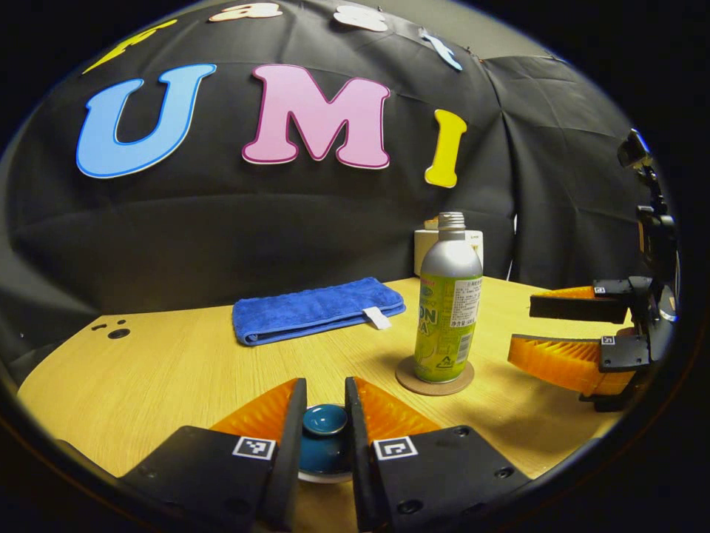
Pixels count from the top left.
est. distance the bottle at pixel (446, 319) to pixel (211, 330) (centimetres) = 40.7
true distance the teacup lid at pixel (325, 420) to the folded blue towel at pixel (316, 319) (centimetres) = 31.8
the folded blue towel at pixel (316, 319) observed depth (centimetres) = 41.0
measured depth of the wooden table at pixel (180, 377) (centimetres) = 21.8
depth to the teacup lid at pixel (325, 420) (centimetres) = 9.7
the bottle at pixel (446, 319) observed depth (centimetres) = 19.9
